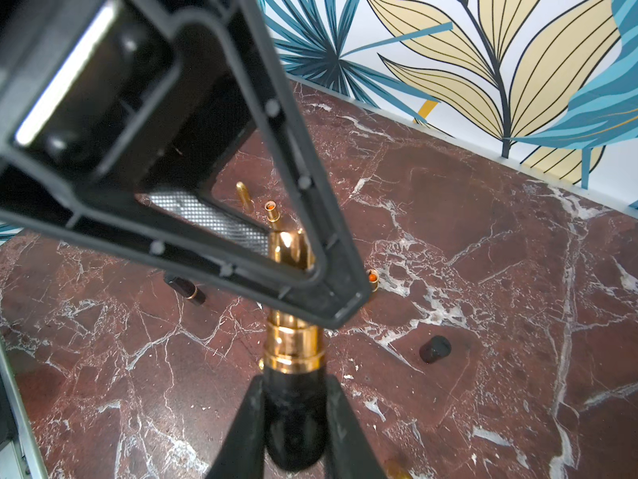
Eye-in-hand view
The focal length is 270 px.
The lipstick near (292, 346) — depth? Estimated at 3.0 inches.
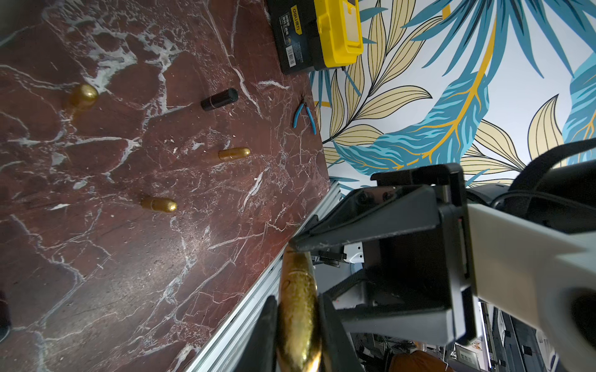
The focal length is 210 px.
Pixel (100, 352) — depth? Estimated at 10.2 inches.
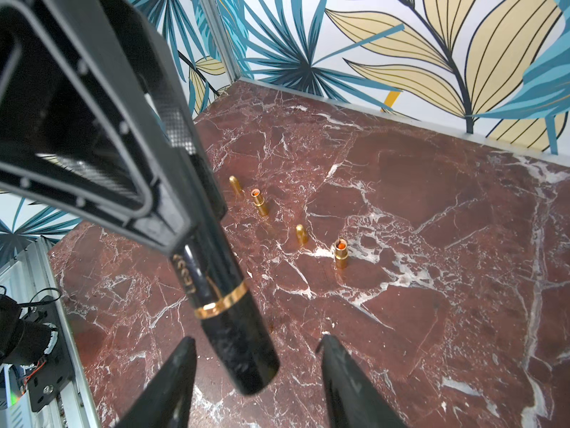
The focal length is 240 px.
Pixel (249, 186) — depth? Estimated at 20.1 inches.
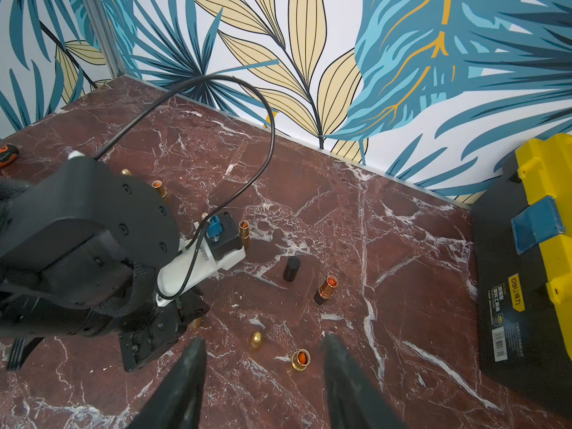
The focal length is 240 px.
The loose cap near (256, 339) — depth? Estimated at 12.1 inches.
